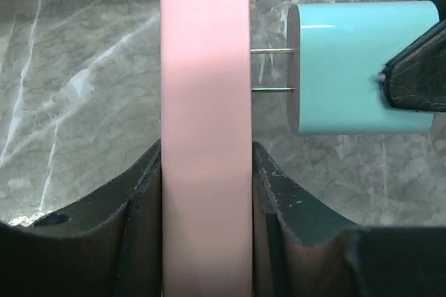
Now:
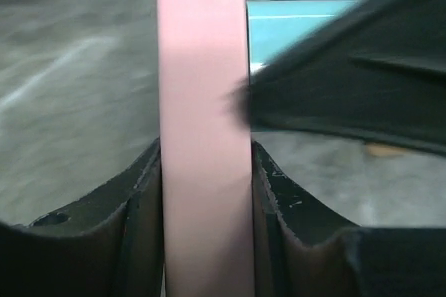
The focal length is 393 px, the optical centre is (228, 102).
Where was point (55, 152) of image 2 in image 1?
[142, 108]
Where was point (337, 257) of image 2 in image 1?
on the gripper
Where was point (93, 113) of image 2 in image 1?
hidden
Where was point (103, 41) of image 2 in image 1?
hidden
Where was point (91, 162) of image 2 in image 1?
hidden
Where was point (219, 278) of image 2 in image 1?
moved
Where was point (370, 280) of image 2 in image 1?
on the gripper
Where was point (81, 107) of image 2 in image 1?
hidden
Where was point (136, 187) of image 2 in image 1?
on the gripper
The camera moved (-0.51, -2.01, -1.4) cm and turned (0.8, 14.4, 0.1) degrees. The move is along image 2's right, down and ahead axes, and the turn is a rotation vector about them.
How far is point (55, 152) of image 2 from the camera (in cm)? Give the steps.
Same point in image 1: (142, 108)
Lens distortion: small
With the camera's turn undone = (142, 108) rotated by (-0.8, -14.4, -0.1) degrees = (30, 115)
Shift in y = 115 - 152 = -37 px
Pixels from centre = 115 - 102 = 13 px
Depth = (focal length × move down - pixels from centre × move ahead) / shift = (393 × (-2.01) - 13 × (-1.4)) / (-37) = (-789.93 - (-18.2)) / (-37) = -771.73 / (-37) = 20.9 cm
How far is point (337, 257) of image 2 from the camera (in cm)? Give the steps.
Same point in image 1: it moves with the camera, so can't triangulate
Depth by eye ≈ 4.1 cm
